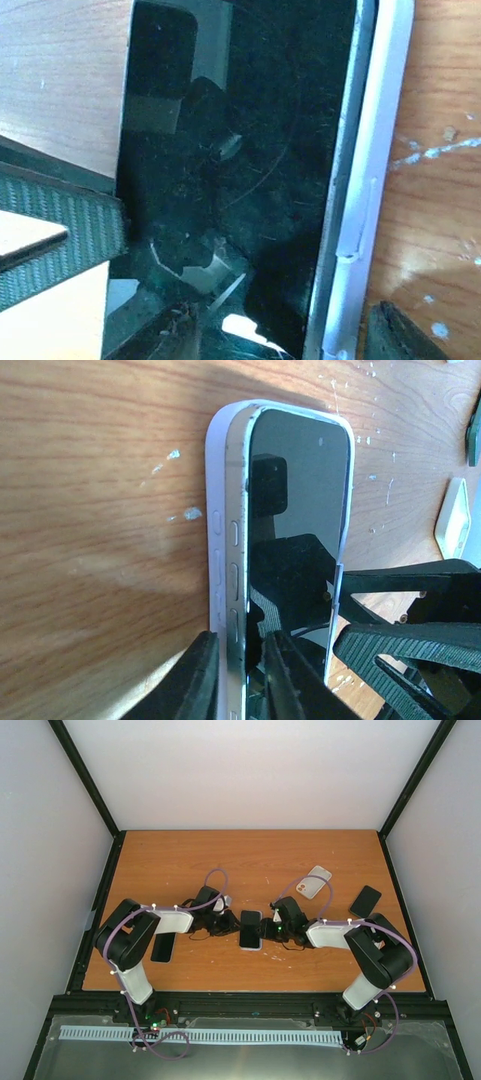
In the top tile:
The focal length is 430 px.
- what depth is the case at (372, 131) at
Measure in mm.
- The camera sees the case at (372, 131) at a depth of 81 millimetres.
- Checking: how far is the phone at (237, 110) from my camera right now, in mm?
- The z-distance from the camera to the phone at (237, 110) is 101 millimetres.
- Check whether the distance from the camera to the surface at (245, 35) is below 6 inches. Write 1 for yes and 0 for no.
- 1
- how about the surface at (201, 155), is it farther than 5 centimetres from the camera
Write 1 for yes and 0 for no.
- 1
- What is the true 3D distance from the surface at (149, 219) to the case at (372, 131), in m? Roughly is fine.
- distance from the surface at (149, 219) to the case at (372, 131) is roughly 0.07 metres
